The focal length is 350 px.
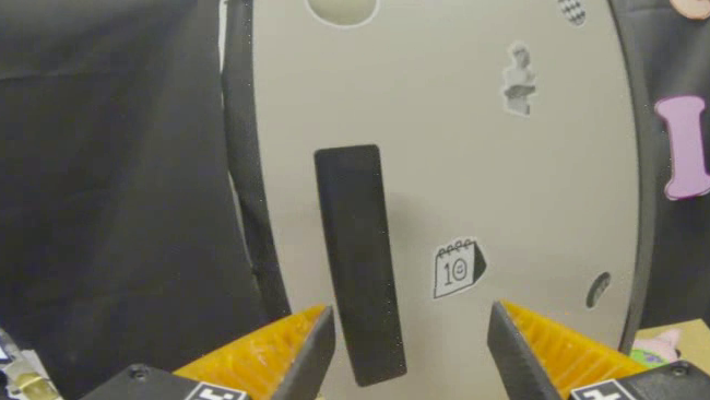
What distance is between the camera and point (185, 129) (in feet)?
3.12

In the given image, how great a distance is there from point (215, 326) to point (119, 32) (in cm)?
106.5

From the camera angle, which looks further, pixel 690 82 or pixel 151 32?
pixel 151 32

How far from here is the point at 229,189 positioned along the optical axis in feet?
3.50

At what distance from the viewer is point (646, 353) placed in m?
0.46

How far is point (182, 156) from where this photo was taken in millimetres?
951

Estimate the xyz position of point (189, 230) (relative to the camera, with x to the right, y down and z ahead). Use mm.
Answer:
(-495, 111, 964)

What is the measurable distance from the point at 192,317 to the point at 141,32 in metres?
1.00

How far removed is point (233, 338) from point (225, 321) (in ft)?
0.24

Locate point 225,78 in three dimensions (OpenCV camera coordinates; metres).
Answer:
(-0.450, -0.455, 1.063)

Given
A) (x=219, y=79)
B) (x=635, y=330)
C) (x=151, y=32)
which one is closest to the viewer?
(x=635, y=330)

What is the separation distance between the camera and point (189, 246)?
960 millimetres

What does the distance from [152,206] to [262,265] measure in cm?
42.3

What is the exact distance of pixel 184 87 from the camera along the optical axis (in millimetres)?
939

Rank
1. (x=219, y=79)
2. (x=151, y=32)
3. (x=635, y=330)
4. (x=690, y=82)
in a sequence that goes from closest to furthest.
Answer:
(x=635, y=330) < (x=690, y=82) < (x=151, y=32) < (x=219, y=79)

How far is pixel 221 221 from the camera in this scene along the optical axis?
1.04 metres

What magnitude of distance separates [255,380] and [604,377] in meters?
0.11

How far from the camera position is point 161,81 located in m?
0.88

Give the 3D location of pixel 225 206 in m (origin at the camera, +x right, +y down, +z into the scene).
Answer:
(-0.408, 0.028, 1.054)

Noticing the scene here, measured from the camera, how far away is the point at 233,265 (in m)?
1.06

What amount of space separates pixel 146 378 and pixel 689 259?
1200 mm

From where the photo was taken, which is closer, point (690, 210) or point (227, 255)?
point (690, 210)

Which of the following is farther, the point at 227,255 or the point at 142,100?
the point at 227,255
